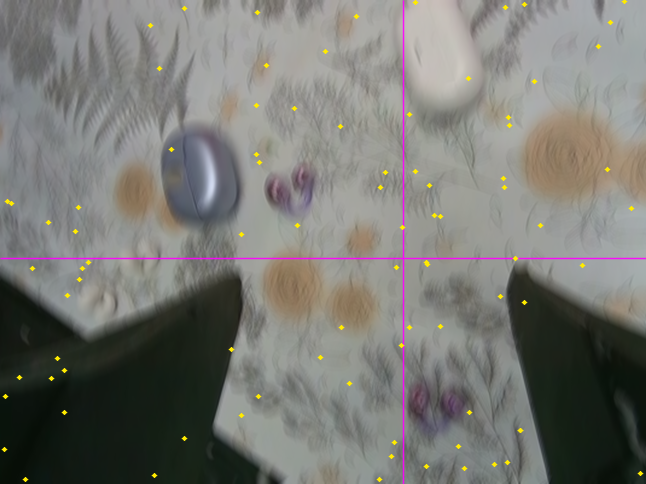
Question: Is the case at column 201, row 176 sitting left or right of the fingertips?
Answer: left

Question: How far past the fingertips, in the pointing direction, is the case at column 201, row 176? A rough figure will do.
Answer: 12 centimetres

